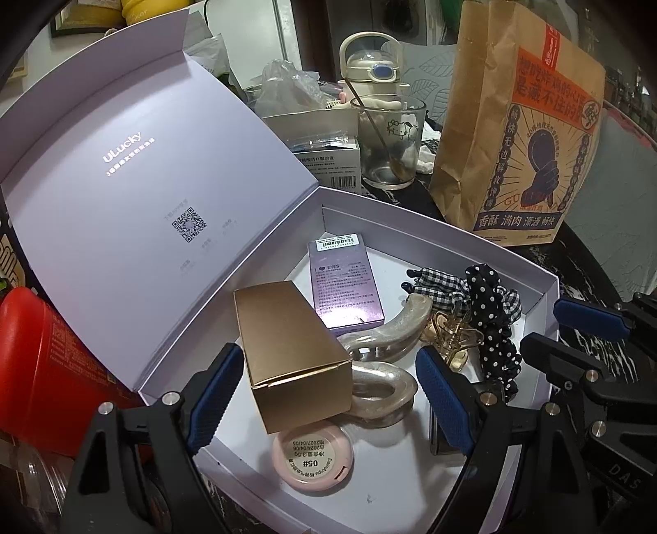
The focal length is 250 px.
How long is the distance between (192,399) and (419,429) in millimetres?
143

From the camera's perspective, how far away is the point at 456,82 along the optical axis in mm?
147

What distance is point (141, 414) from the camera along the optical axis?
0.195 ft

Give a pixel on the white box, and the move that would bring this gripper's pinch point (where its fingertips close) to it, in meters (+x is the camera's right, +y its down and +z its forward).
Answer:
(472, 247), offset (0.112, -0.059, 0.040)

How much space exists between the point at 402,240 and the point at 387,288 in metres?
0.04

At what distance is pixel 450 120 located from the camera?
0.589 ft

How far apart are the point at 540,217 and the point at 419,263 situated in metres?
0.15

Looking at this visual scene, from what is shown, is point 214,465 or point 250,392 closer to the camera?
point 214,465

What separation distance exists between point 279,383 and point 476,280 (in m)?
0.13

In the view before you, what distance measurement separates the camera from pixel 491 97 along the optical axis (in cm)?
11.6

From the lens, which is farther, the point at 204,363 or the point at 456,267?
the point at 456,267

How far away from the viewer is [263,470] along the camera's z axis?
0.13 meters

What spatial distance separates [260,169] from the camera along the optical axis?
18.4cm

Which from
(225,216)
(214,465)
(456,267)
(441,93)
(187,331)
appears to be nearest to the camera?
(214,465)

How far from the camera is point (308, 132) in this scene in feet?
0.79

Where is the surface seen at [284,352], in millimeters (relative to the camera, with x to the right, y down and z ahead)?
(-19, 34, 110)

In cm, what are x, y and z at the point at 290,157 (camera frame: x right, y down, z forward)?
(-3.2, -10.5, 20.1)

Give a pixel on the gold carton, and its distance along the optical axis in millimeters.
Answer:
(288, 349), 112 millimeters

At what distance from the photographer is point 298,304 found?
0.493ft
